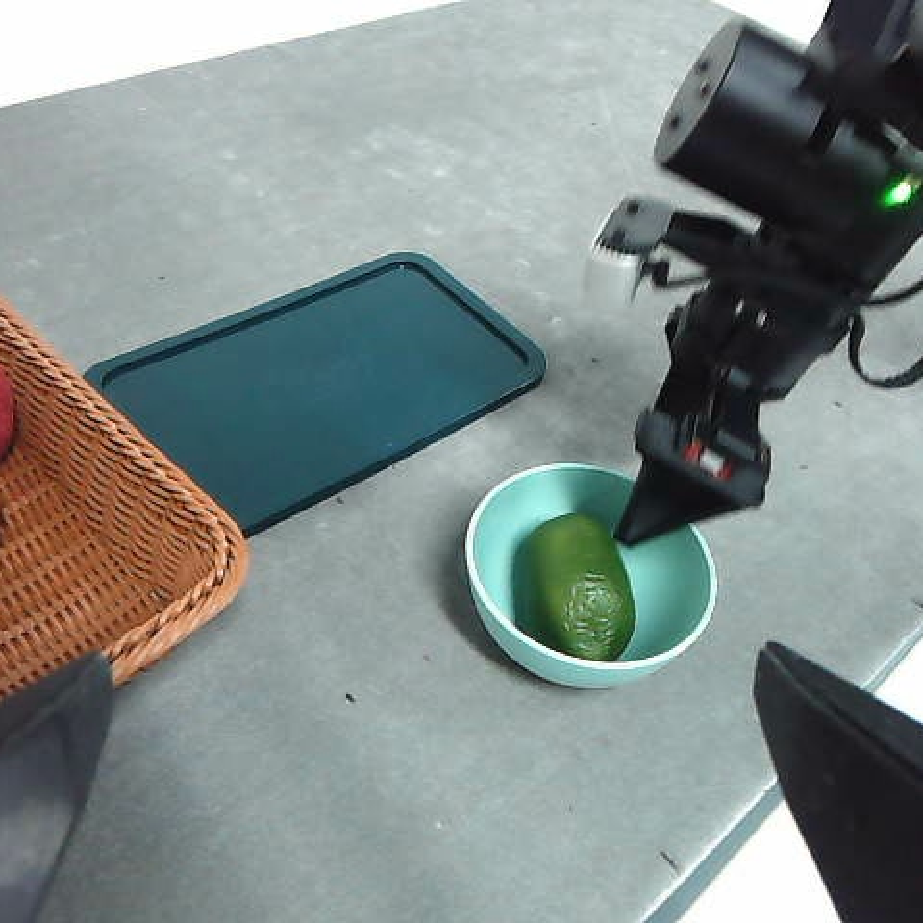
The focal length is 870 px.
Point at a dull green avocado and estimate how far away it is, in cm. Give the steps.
Location: (573, 595)
Edges: (518, 587), (629, 587)
Span in the image = 629 − 518 = 111 px
Actual span ≈ 5.6 cm
Distance = focal length × actual span / span in the image = 870 × 5.6 / 111 = 43.9 cm
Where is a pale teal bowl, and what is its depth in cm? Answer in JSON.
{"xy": [673, 577], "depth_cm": 44.5}
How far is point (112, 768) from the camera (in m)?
0.39
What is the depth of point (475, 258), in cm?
67.5
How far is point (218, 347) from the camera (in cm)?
57.4
